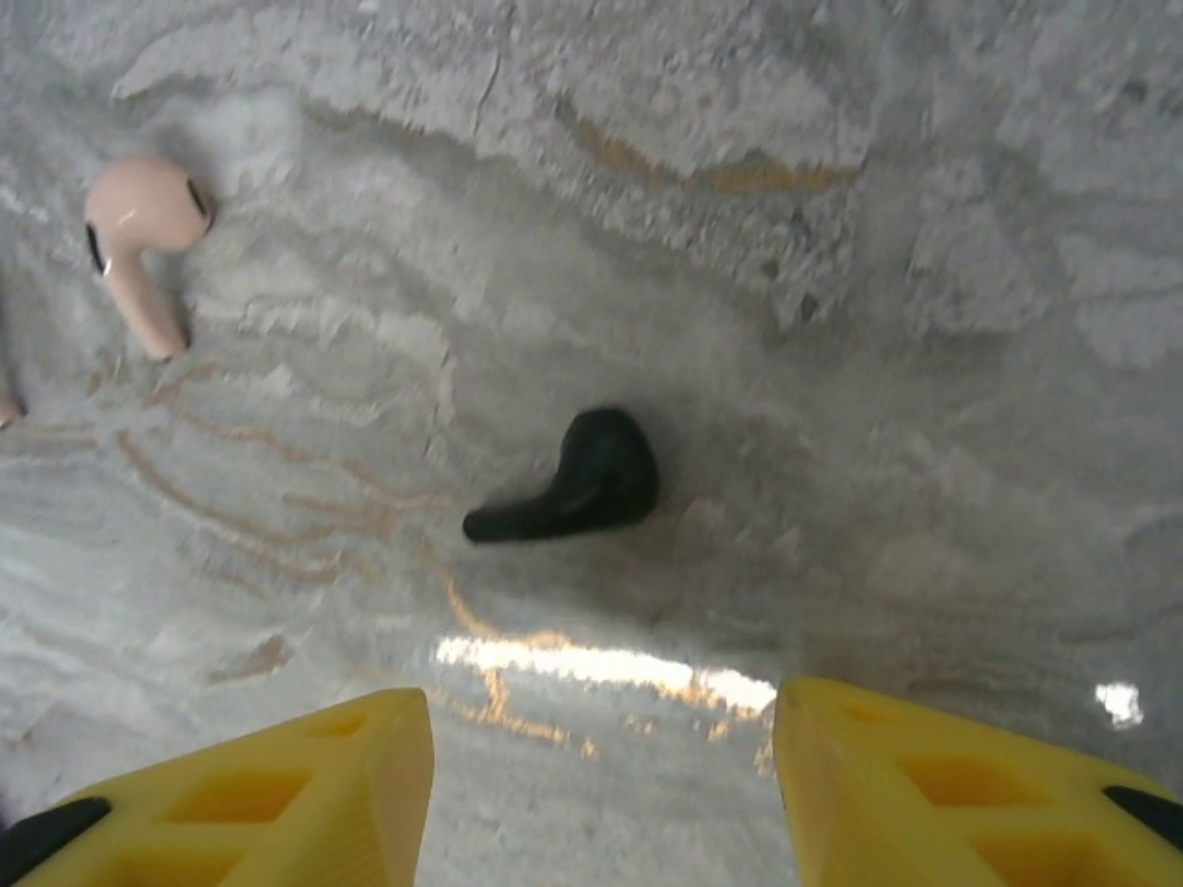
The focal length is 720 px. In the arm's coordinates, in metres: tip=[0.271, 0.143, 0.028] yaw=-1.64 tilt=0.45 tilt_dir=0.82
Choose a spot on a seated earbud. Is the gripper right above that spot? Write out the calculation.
Seated earbud: pixel (605, 485)
Where the gripper would land: (639, 663)
Error right in the image ≈ -0.001 m
Error up in the image ≈ 0.030 m
Image right, in the arm's axes = (cos(yaw), sin(yaw)) = (cos(-1.64), sin(-1.64)) = (-0.069, -0.998)
Image up, in the arm's axes = (-sin(yaw), cos(yaw)) = (0.998, -0.069)
Move = error right × image right + error up × image up = -0.001 × (-0.069, -0.998) + 0.030 × (0.998, -0.069) = (0.030, -0.001) m
Target = tip + move = (0.271, 0.143) + (0.030, -0.001) = (0.301, 0.142) m
Length of the move = √(0.030² + (-0.001)²) = 0.030 m
Lined up (within 0.02 m)? 0.030 ≥ 0.02, so no
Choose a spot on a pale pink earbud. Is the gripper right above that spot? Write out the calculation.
Pale pink earbud: pixel (145, 204)
Where the gripper would land: (639, 663)
Error right in the image ≈ -0.074 m
Error up in the image ≈ 0.071 m
Image right, in the arm's axes = (cos(yaw), sin(yaw)) = (cos(-1.64), sin(-1.64)) = (-0.069, -0.998)
Image up, in the arm's axes = (-sin(yaw), cos(yaw)) = (0.998, -0.069)
Move = error right × image right + error up × image up = -0.074 × (-0.069, -0.998) + 0.071 × (0.998, -0.069) = (0.076, 0.069) m
Target = tip + move = (0.271, 0.143) + (0.076, 0.069) = (0.347, 0.212) m
Length of the move = √(0.076² + 0.069²) = 0.103 m
Lined up (within 0.02 m)? 0.103 ≥ 0.02, so no
